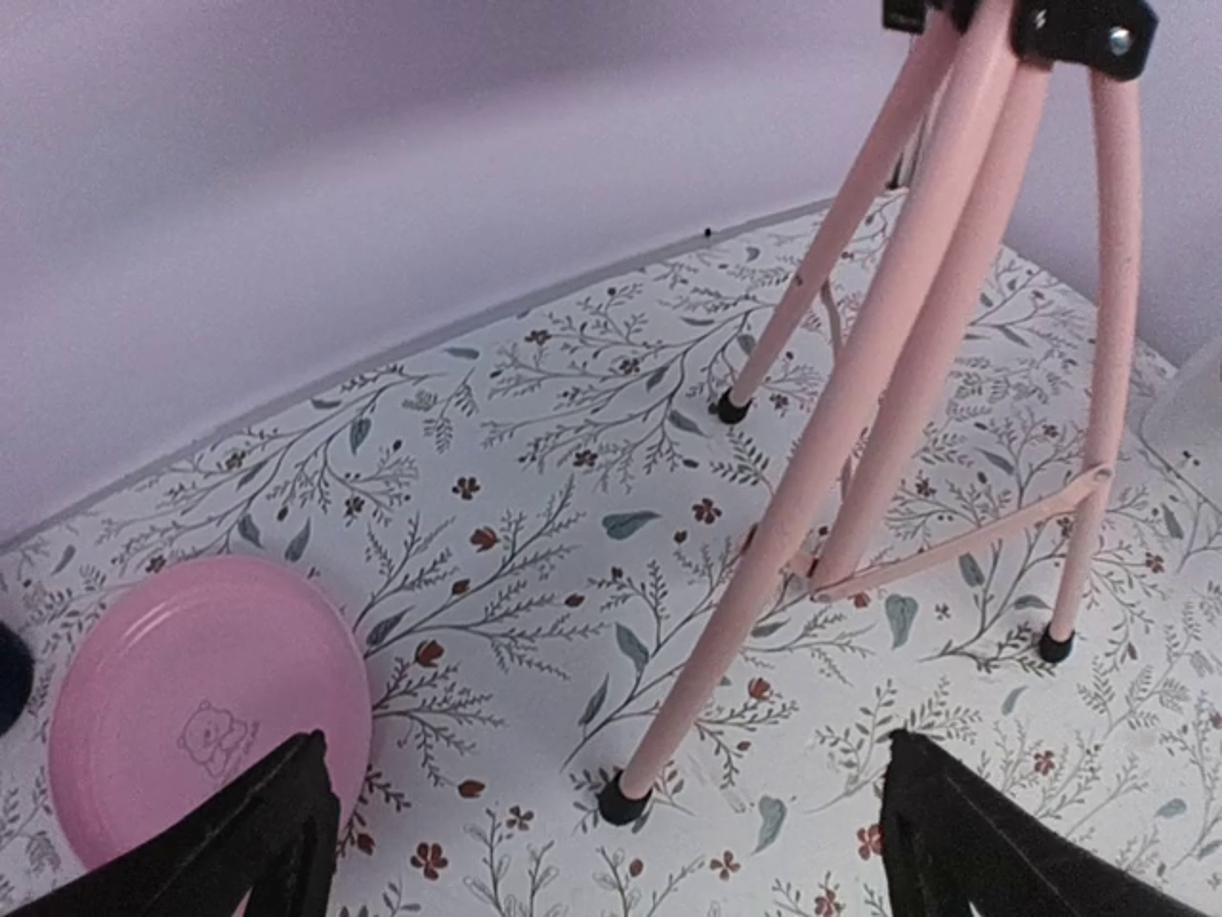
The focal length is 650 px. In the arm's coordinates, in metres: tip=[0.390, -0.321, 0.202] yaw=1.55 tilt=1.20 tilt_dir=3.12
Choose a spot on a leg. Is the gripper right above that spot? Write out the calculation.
Leg: at (842, 218)
Going straight down, the gripper lands at: (609, 887)
Offset right in the image ≈ 0.096 m
Offset up in the image ≈ 0.209 m
Image right, in the arm's axes = (cos(yaw), sin(yaw)) = (cos(1.55), sin(1.55)) = (0.021, 1.000)
Image up, in the arm's axes = (-sin(yaw), cos(yaw)) = (-1.000, 0.021)
Move = offset right · image right + offset up · image up = 0.096 · (0.021, 1.000) + 0.209 · (-1.000, 0.021) = (-0.207, 0.100) m
Goal = tip + move = (0.390, -0.321) + (-0.207, 0.100) = (0.183, -0.221) m
Distance to move = √((-0.207)² + 0.100²) = 0.230 m
Lined up (within 0.02 m)? 0.230 ≥ 0.02, so no
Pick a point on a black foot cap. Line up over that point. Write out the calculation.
Black foot cap: at (617, 810)
Going straight down, the gripper lands at: (609, 887)
Offset right in the image ≈ 0.003 m
Offset up in the image ≈ 0.033 m
Image right, in the arm's axes = (cos(yaw), sin(yaw)) = (cos(1.55), sin(1.55)) = (0.021, 1.000)
Image up, in the arm's axes = (-sin(yaw), cos(yaw)) = (-1.000, 0.021)
Move = offset right · image right + offset up · image up = 0.003 · (0.021, 1.000) + 0.033 · (-1.000, 0.021) = (-0.033, 0.004) m
Goal = tip + move = (0.390, -0.321) + (-0.033, 0.004) = (0.357, -0.317) m
Distance to move = √((-0.033)² + 0.004²) = 0.033 m
Already lined up (within 0.02 m)? 0.033 ≥ 0.02, so no
